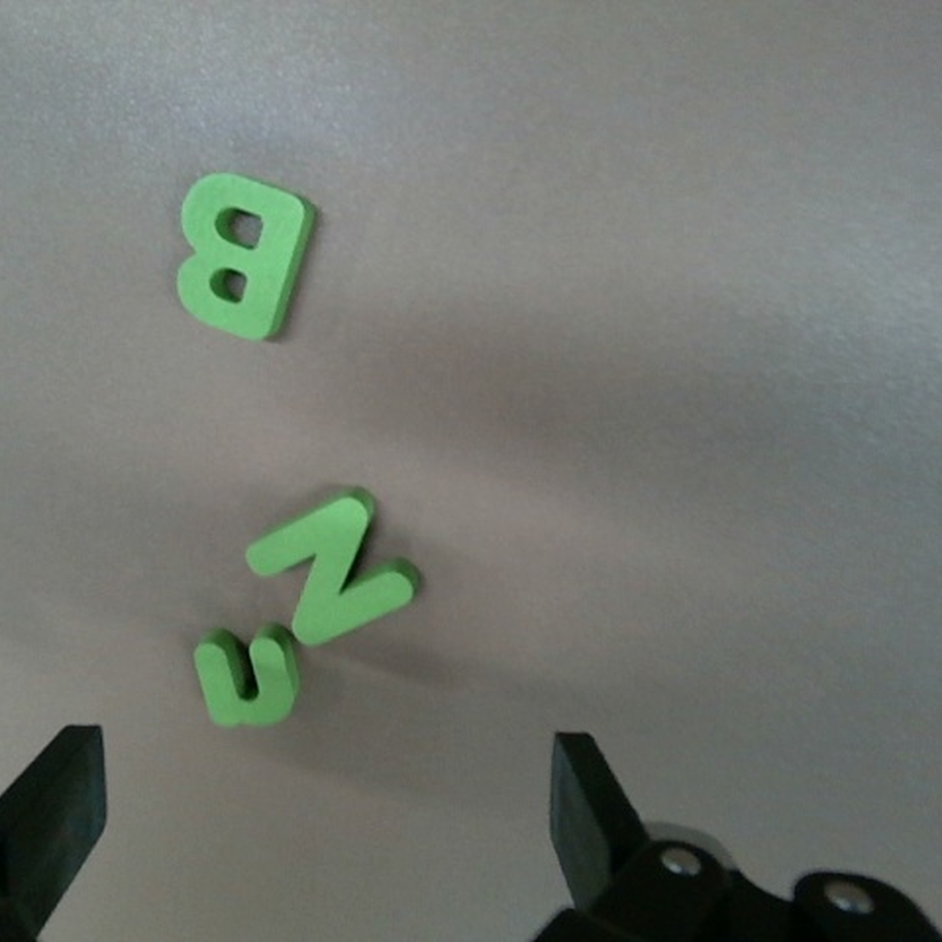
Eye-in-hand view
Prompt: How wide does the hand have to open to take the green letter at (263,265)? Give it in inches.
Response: 0.9

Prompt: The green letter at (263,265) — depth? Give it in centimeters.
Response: 15.7

